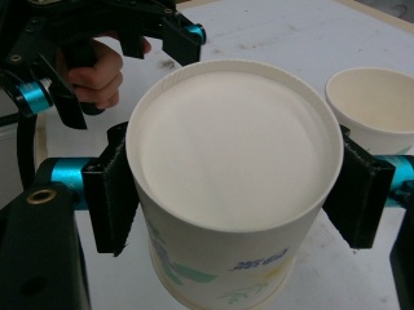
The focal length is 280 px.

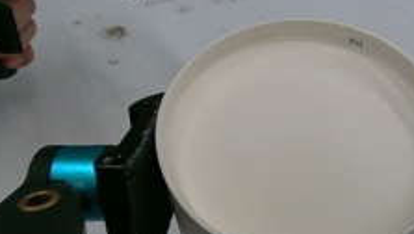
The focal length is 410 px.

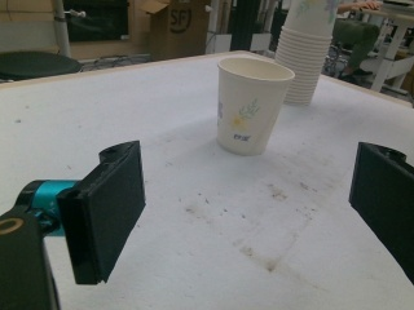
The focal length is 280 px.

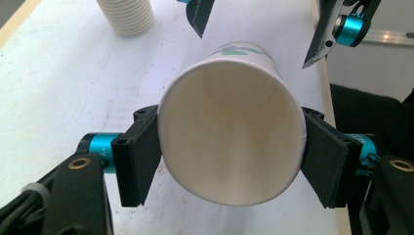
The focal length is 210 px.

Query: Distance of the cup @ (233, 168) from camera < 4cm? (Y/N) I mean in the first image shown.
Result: N
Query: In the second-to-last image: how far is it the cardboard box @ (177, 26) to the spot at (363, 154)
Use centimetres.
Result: It comes to 260.7cm.
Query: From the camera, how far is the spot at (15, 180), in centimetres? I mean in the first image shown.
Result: I'd estimate 106.2cm.
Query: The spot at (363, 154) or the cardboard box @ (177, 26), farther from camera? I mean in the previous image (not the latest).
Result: It's the cardboard box @ (177, 26).
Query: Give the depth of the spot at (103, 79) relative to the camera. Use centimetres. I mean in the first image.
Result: Its depth is about 22.5cm.
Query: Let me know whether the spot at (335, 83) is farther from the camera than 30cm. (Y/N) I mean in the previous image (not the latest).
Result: Y
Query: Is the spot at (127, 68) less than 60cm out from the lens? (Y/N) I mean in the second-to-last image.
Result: Y
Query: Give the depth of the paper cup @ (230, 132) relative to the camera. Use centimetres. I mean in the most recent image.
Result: Maybe 13.9cm.
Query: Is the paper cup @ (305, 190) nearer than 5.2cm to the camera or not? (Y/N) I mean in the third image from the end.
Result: N
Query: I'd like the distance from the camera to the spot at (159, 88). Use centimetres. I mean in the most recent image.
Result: About 28.3cm from the camera.
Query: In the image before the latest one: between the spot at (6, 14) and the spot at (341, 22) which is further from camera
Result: The spot at (341, 22) is deeper.
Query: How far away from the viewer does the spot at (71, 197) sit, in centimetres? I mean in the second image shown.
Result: Roughly 7.2cm.
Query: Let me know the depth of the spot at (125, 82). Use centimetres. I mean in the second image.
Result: I'd estimate 35.0cm.
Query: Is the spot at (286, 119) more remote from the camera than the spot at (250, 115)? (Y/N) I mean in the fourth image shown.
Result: N
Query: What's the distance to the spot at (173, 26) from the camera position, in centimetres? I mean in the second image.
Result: 41.2cm or so.
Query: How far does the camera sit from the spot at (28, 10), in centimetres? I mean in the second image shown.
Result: Depth: 28.1cm.
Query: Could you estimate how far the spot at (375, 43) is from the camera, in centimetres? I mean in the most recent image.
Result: Looks like 103.0cm.
